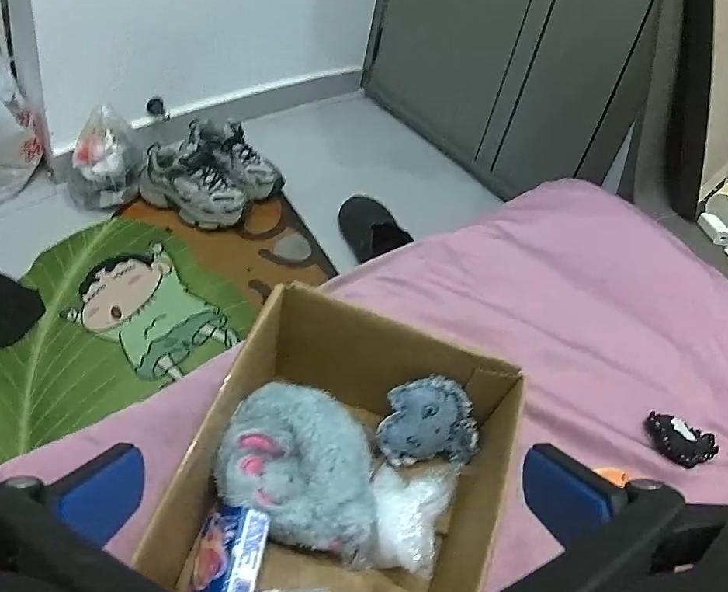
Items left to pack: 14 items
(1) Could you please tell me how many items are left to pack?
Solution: 14 items
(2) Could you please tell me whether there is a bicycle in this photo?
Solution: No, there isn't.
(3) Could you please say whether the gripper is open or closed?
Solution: It is open.
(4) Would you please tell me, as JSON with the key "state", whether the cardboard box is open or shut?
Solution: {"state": "open"}
(5) How far back from the lens is the leaf rug at pixel (47, 359)? Answer in inches. Digits only.
Solution: 33.2
